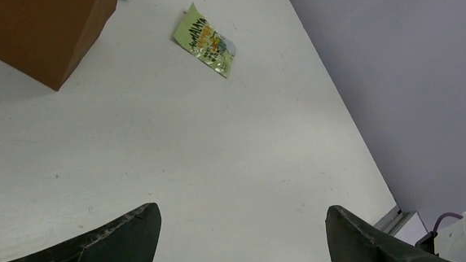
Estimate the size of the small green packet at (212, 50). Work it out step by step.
Physical span ≈ 10.6 cm
Opposite edges: (182, 20), (230, 68)
Apparent span = √((230 − 182)² + (68 − 20)²) = 68 px
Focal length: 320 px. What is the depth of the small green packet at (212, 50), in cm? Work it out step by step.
Depth = focal length × physical span / apparent span = 320 × 10.6 / 68 = 49.9 cm
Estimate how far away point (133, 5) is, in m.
0.463
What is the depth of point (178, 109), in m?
0.443
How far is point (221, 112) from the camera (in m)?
0.497
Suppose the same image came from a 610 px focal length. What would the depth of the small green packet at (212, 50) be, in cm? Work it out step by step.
Depth = focal length × physical span / apparent span = 610 × 10.6 / 68 = 95.1 cm
